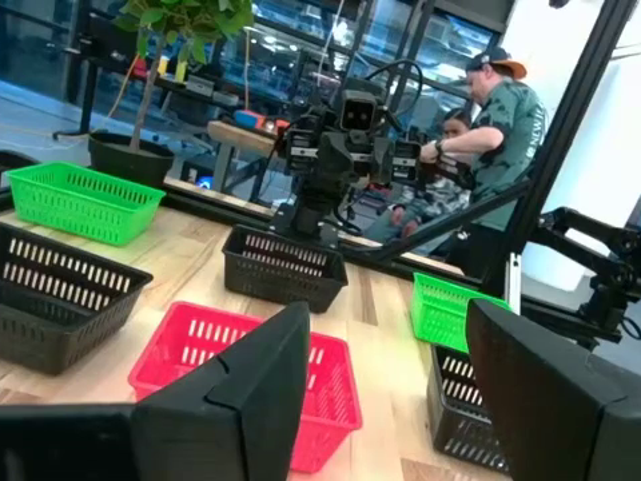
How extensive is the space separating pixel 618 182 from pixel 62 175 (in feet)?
12.390

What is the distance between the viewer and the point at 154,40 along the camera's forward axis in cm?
62.1

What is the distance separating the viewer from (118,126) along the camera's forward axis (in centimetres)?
456.3

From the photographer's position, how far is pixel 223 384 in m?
0.065

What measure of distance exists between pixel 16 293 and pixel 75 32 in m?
4.778

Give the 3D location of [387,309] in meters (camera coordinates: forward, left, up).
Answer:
(0.635, -0.100, -0.102)

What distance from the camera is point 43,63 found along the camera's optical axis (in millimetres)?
4393

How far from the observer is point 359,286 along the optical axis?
69.0cm

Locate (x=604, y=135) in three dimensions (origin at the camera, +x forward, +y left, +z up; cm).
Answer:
(325.2, -223.1, 82.5)

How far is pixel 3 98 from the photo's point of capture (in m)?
4.549

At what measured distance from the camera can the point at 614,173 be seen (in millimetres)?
3243

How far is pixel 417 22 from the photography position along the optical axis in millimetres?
4235

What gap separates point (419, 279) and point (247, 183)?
2825mm

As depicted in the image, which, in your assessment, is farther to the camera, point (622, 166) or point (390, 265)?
point (622, 166)

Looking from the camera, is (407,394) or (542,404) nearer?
(542,404)

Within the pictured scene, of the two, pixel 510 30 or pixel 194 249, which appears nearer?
pixel 194 249

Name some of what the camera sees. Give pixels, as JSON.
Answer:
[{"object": "person", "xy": [502, 120]}]

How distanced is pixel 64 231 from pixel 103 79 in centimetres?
460.8
